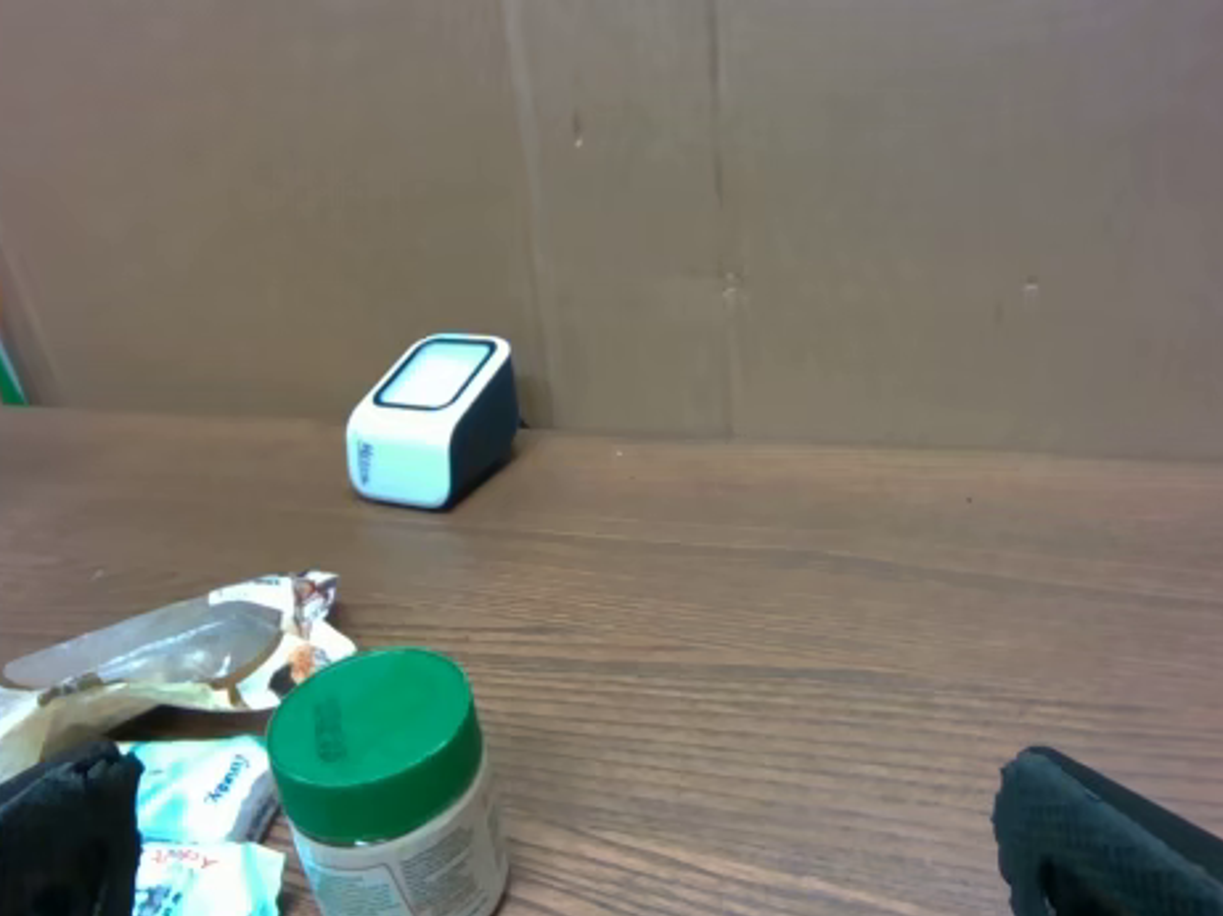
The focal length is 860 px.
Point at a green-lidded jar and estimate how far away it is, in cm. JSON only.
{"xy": [374, 737], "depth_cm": 26.4}
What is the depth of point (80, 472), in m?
0.74
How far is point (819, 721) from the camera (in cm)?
36.7
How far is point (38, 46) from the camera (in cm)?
76.6
